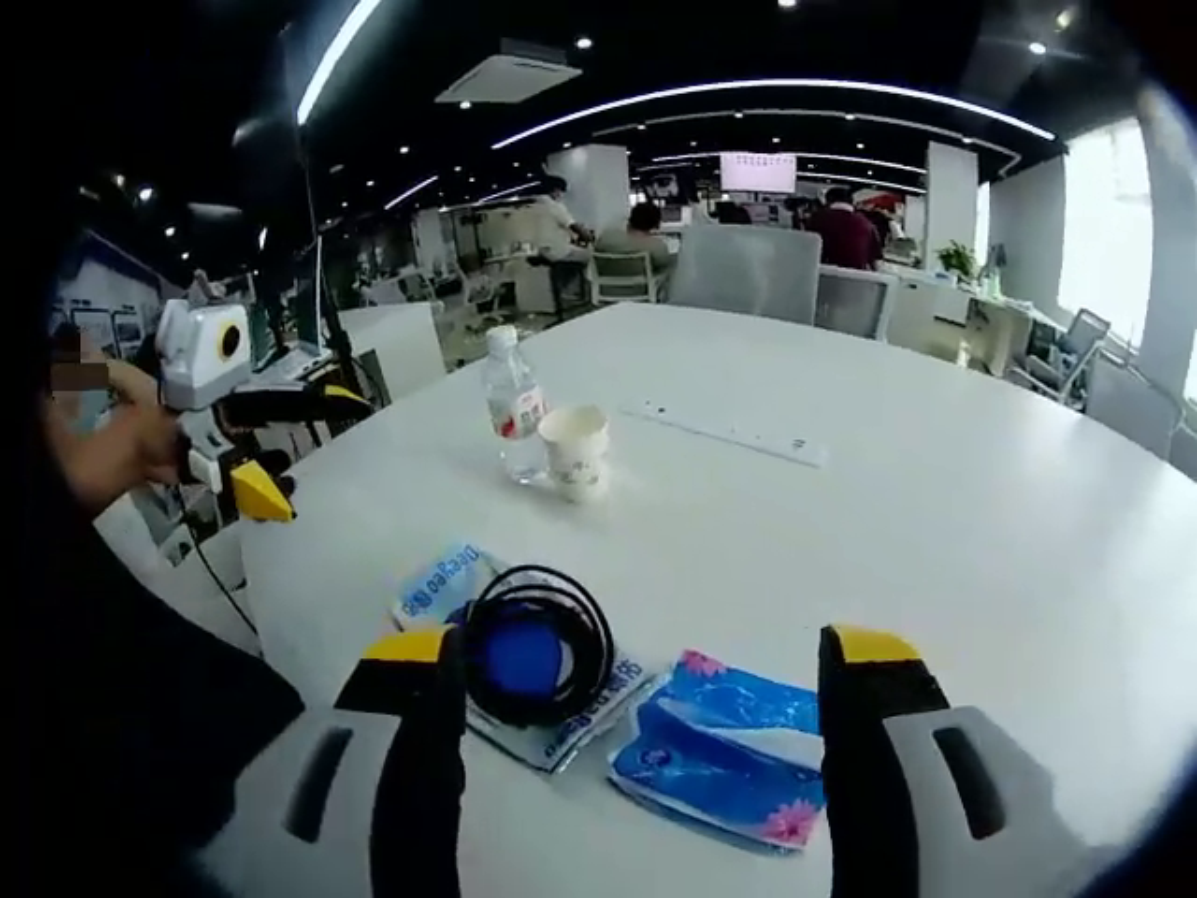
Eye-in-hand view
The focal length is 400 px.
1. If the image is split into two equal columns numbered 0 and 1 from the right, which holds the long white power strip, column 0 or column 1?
Column 0
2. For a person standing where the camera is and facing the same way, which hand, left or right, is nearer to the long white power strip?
Right
